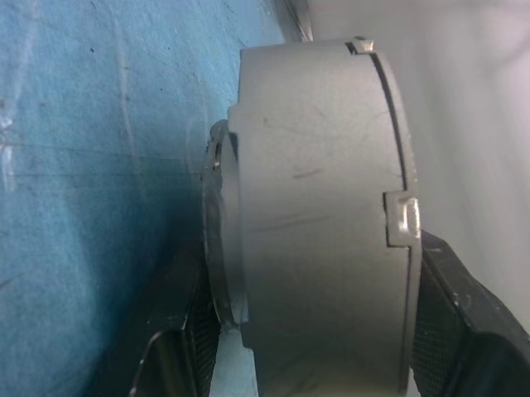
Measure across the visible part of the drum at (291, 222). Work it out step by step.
Actual span ≈ 4.2 cm
Edge pixels: (203, 229), (419, 214)
Apparent span = √((419 - 203)² + (229 - 214)²) = 217 px
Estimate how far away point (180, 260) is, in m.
0.079
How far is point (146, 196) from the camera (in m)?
0.089
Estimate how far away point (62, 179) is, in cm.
6.7
